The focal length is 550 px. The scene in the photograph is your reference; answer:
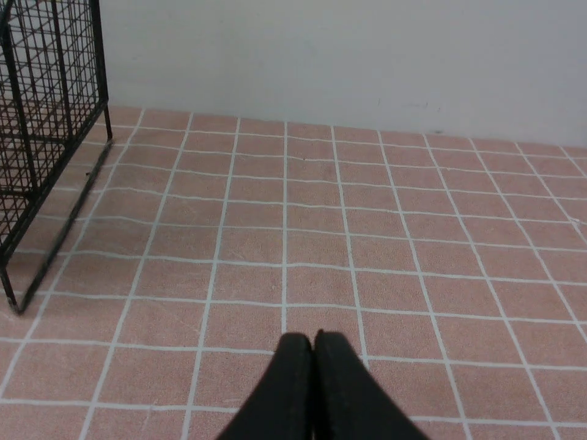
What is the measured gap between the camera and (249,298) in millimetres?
394

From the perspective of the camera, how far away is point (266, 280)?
410mm

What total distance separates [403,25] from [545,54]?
0.148 m

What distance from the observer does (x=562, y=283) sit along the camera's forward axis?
1.453 ft

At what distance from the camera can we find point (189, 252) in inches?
16.73

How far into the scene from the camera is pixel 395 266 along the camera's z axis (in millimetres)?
438

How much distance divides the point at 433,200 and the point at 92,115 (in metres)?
0.316

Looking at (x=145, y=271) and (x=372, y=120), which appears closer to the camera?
(x=145, y=271)

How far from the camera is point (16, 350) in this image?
338mm

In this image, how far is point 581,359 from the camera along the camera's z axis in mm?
383

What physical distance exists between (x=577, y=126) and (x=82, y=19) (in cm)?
51.8

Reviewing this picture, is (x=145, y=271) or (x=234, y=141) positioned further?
(x=234, y=141)

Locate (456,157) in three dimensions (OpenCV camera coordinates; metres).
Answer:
(0.170, -0.065, 0.585)

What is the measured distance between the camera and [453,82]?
0.588 meters

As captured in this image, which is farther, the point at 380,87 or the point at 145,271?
the point at 380,87

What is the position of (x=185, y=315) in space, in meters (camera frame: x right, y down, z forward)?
(-0.073, 0.065, 0.375)

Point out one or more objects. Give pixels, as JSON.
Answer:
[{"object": "wire rack", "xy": [14, 91]}]

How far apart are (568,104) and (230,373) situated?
1.559ft
